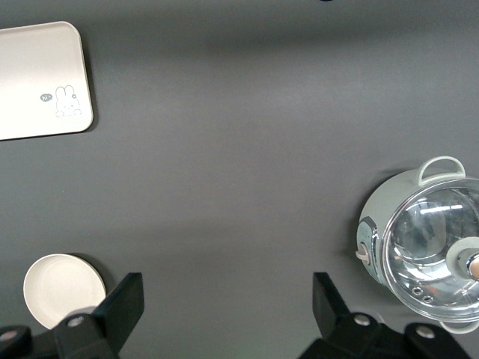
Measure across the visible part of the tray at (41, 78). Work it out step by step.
True size ≈ 22.4 cm
Edge pixels: (35, 25), (47, 135)
Size in the image = √((47 − 35)² + (135 − 25)²) = 111 px
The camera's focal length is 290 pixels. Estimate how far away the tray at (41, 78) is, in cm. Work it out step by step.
Distance = focal length × true size ÷ size in the image = 290 × 22.4 ÷ 111 = 58.5 cm
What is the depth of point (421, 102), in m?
0.553
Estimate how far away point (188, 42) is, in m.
0.575
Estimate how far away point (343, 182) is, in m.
0.591
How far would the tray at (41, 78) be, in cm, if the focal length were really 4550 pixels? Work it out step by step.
Distance = focal length × true size ÷ size in the image = 4550 × 22.4 ÷ 111 = 918.2 cm
